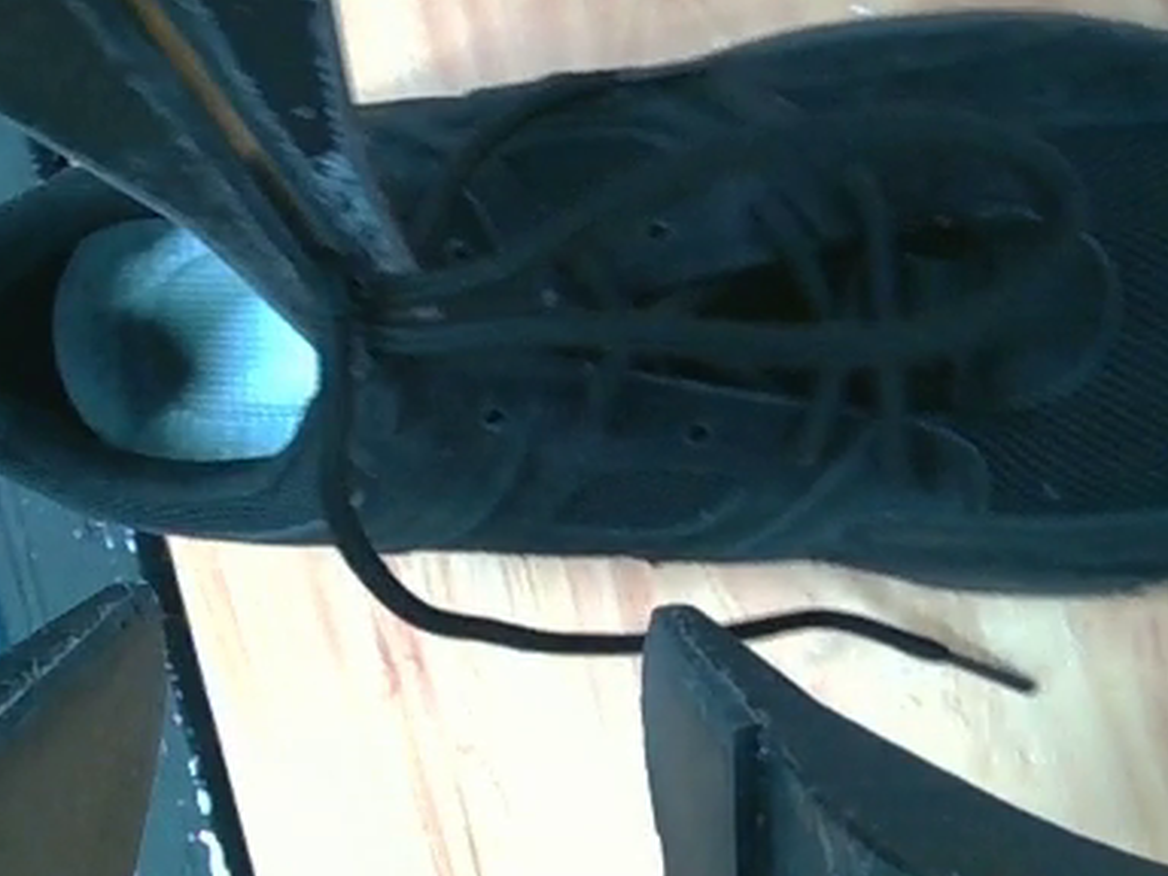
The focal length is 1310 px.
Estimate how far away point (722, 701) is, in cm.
10.7
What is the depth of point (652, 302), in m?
0.196
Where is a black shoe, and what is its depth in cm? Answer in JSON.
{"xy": [968, 302], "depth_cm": 18.8}
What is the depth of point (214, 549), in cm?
34.9
